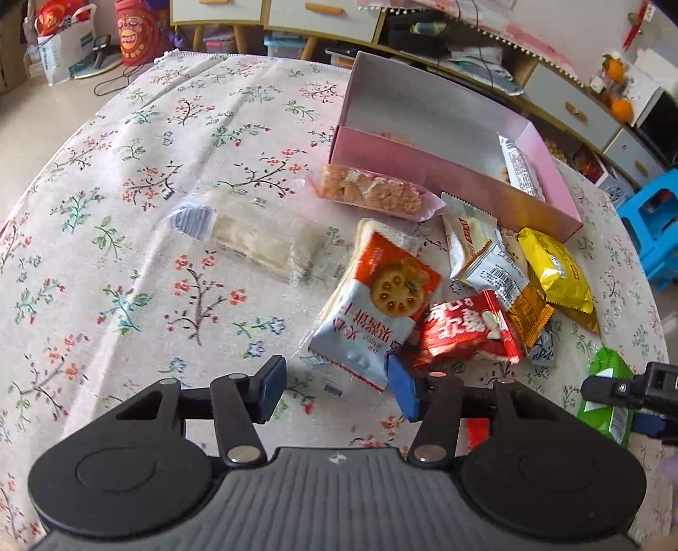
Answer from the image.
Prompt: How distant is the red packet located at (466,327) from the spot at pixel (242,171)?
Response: About 0.194 m.

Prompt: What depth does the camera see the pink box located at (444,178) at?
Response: It's 0.226 m away.

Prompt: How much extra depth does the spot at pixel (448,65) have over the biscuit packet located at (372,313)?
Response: The spot at pixel (448,65) is 0.643 m farther back.

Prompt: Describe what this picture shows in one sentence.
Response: A black robotic gripper with blue-tipped fingers is held over a table with a floral cloth, where assorted packaged snacks lie beside an open pink box.

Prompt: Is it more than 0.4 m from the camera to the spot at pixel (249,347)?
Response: no

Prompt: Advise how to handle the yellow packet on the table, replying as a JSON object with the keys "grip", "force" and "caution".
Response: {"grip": "pinch the packet across its sides", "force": "light", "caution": "avoid squeezing hard, as the wrapper could burst or the contents could be crushed, and avoid catching the packets next to it"}

